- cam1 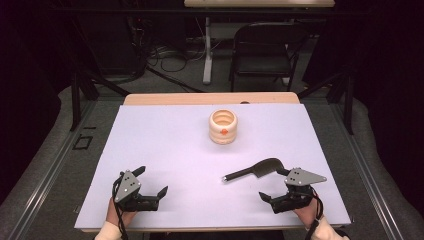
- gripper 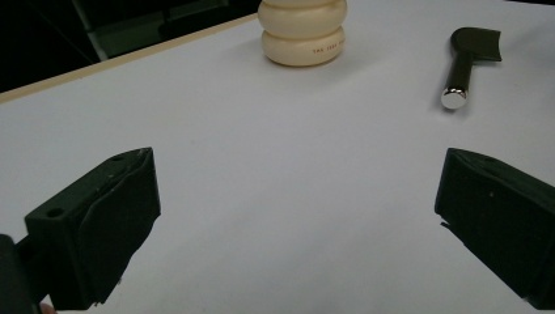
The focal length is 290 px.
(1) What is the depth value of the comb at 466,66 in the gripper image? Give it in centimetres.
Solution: 27.7 cm
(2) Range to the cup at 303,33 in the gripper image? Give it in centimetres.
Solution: 30.6 cm
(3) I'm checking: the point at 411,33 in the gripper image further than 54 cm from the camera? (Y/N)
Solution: N
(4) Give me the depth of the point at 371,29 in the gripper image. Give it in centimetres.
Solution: 41.3 cm
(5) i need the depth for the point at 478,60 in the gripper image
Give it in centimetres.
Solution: 31.8 cm
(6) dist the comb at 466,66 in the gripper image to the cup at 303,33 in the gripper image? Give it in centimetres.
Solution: 16.7 cm
